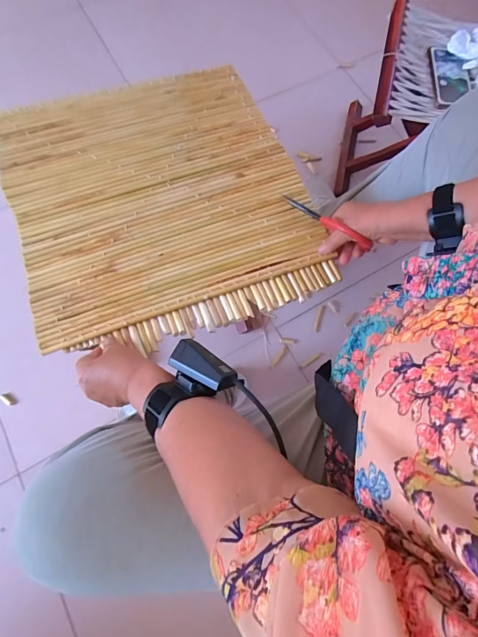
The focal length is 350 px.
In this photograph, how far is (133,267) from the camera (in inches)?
20.11

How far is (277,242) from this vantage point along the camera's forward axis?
0.522 meters

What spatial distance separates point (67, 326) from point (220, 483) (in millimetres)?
331

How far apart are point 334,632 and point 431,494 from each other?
0.070m

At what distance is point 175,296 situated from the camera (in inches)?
19.62

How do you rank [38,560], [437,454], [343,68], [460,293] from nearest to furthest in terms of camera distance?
[437,454]
[460,293]
[38,560]
[343,68]

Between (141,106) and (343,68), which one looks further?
(343,68)

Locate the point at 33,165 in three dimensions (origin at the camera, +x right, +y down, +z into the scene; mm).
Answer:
(-325, -245, 555)

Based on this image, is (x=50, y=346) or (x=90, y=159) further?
(x=90, y=159)

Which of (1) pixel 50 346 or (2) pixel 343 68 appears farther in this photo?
(2) pixel 343 68

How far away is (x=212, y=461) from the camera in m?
0.284

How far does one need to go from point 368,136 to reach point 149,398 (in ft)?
3.147

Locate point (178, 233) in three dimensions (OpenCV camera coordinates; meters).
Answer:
(-0.090, -0.131, 0.526)

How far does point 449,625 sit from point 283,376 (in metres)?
0.684

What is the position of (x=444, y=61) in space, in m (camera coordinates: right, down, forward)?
(0.430, -0.540, 0.672)

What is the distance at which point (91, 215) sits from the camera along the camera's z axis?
53.2 cm

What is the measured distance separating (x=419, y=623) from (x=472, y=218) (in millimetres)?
375

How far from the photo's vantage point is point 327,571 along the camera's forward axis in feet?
0.530

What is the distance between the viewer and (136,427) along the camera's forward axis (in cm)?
39.8

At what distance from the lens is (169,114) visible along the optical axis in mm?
586

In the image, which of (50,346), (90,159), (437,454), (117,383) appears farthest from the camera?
(90,159)

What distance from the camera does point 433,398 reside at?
0.167 metres

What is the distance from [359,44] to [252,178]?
151.1 cm
